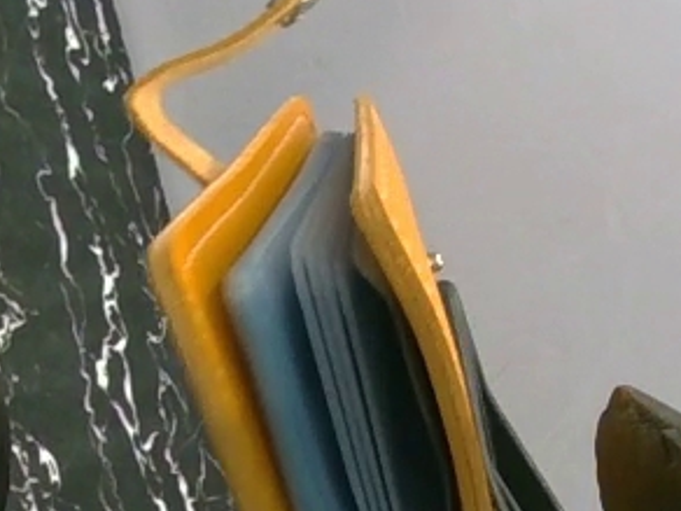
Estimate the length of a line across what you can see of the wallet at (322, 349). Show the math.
True size ≈ 3.2 cm
Endpoints: (192, 386), (446, 316)
Size in the image = sqrt((446 - 192)^2 + (386 - 316)^2) = 263 px
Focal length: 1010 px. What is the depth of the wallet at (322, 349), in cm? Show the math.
Distance = focal length * true size / size in the image = 1010 * 3.2 / 263 = 12.3 cm
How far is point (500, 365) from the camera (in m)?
0.77
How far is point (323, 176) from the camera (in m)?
0.15
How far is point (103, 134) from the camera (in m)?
0.79
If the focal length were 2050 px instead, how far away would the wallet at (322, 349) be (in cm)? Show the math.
Distance = focal length * true size / size in the image = 2050 * 3.2 / 263 = 24.9 cm
